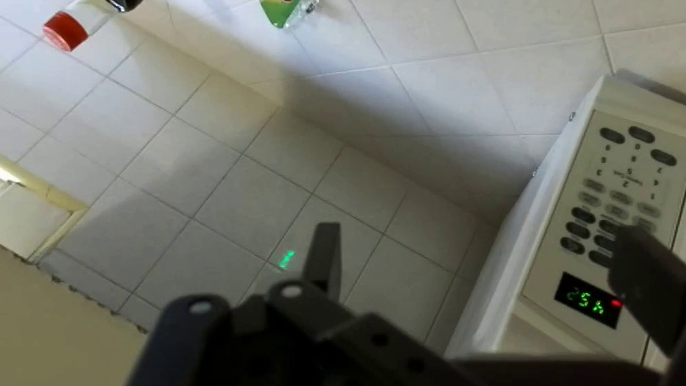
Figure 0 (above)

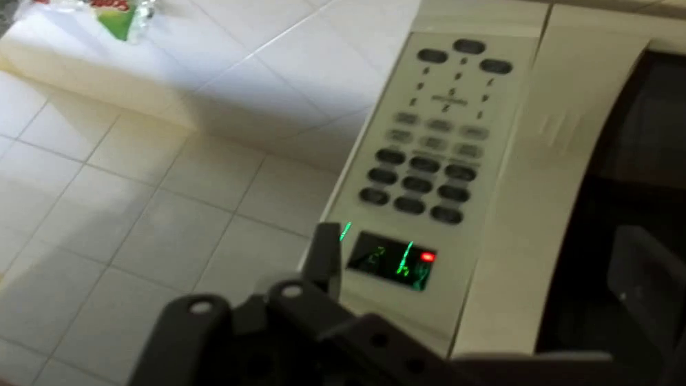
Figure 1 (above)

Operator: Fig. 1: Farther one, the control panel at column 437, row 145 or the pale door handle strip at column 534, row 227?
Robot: The control panel.
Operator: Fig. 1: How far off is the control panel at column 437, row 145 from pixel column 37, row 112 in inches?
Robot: 26.4 inches.
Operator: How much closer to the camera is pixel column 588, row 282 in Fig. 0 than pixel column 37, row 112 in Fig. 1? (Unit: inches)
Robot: 17.0 inches.
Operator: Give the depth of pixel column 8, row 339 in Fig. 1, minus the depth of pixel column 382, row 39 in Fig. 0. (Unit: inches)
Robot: 3.3 inches.
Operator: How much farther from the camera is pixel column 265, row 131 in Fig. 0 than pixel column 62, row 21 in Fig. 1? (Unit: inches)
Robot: 5.1 inches.
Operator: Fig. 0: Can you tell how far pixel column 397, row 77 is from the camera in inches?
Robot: 21.2 inches.
